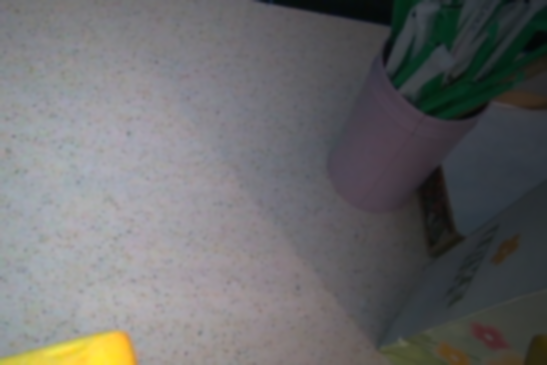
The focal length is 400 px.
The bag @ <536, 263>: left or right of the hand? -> Right
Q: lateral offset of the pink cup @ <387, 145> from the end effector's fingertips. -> Right by 4.9 cm
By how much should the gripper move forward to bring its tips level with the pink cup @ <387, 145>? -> Around 26.1 cm
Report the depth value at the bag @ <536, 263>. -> Around 20.2 cm
